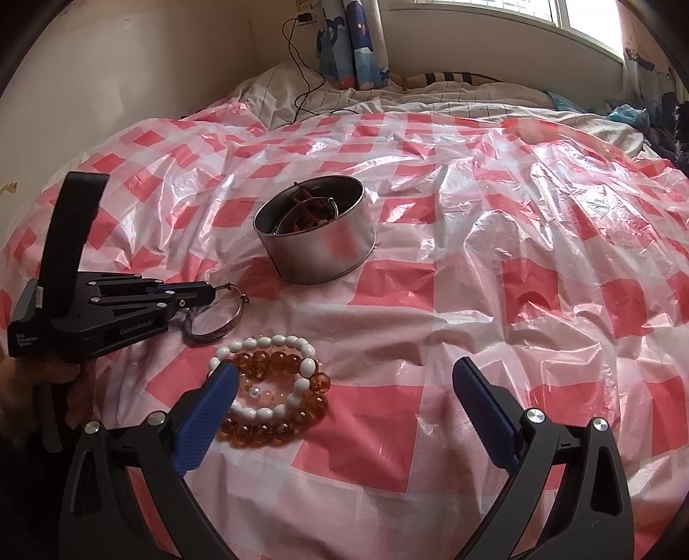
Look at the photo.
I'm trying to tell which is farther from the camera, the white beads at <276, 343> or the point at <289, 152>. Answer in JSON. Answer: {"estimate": "point at <289, 152>"}
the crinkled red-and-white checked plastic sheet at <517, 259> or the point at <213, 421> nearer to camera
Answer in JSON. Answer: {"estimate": "point at <213, 421>"}
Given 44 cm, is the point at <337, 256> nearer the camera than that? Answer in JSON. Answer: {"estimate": true}
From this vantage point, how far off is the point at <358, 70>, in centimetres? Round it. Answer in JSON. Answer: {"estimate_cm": 67}
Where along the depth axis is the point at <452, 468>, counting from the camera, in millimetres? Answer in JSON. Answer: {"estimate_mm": 85}
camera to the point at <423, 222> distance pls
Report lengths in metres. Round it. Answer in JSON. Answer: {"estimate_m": 0.23}
